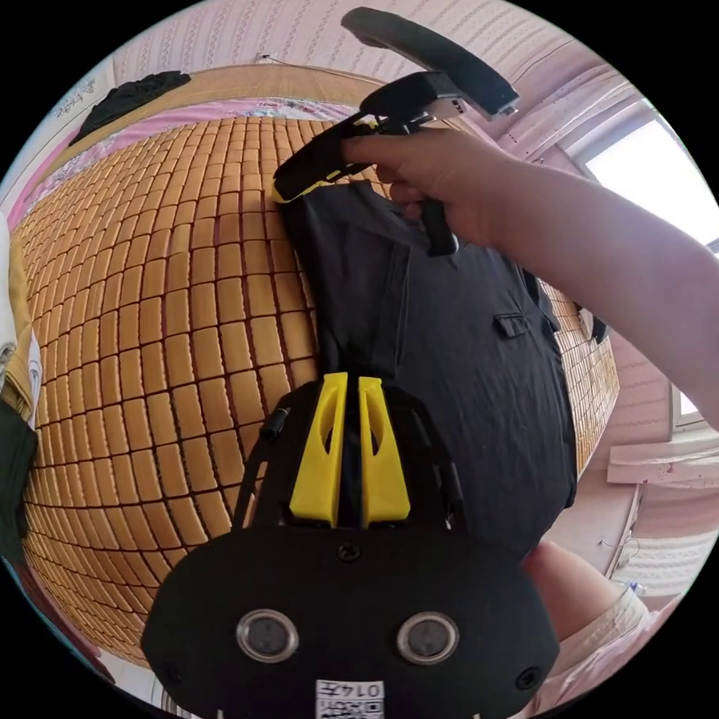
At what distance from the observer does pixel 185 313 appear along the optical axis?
6.36 inches

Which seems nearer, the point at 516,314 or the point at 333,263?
the point at 333,263

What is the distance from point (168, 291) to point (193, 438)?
0.13m

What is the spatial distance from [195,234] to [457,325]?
0.32 m

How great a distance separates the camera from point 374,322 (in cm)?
22.2

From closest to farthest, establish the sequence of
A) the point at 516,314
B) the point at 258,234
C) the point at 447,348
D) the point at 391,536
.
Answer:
the point at 391,536 < the point at 258,234 < the point at 447,348 < the point at 516,314

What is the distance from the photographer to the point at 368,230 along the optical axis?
0.25 meters

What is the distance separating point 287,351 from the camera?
0.19 m

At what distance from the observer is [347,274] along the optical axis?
0.740 feet

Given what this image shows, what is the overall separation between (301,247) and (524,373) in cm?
36.2

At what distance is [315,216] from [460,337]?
226 mm

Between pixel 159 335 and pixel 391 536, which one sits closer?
pixel 391 536

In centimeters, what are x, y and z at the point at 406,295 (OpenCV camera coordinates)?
(5.3, -7.4, 25.0)

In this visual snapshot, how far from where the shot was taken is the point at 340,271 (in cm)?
22.4

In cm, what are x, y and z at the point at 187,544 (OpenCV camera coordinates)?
(-14.3, 14.9, 11.1)

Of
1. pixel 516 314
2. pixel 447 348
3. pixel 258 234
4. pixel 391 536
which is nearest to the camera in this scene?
pixel 391 536

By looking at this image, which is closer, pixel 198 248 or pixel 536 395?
pixel 198 248

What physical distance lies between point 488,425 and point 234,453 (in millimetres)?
280

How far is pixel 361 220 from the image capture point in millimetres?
254

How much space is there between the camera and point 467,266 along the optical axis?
1.031 ft

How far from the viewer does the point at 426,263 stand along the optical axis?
0.912ft

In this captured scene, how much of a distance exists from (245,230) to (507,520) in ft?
1.60

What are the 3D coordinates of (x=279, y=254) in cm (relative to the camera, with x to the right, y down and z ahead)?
(-8.1, -10.8, 20.7)
